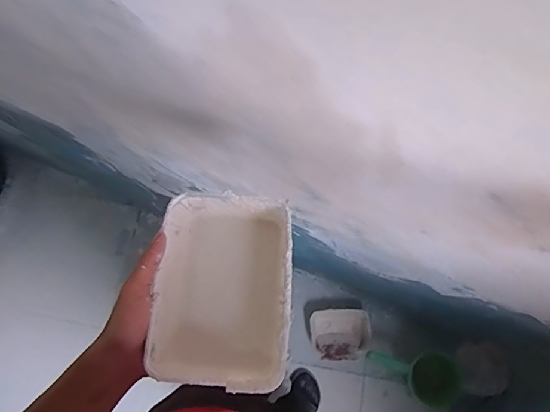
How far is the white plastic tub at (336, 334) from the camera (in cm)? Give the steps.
Edges: (309, 334), (371, 334)
Actual size ≈ 18.4 cm
Apparent size = 371 - 309 = 62 px
Focal length ≈ 450 px
Distance = focal length × actual size / apparent size = 450 × 18.4 / 62 = 133.5 cm
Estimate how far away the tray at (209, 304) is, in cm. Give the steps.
Edges: (227, 193), (227, 392)
Actual size ≈ 19.5 cm
Apparent size = 392 - 193 = 199 px
Distance = focal length × actual size / apparent size = 450 × 19.5 / 199 = 44.1 cm
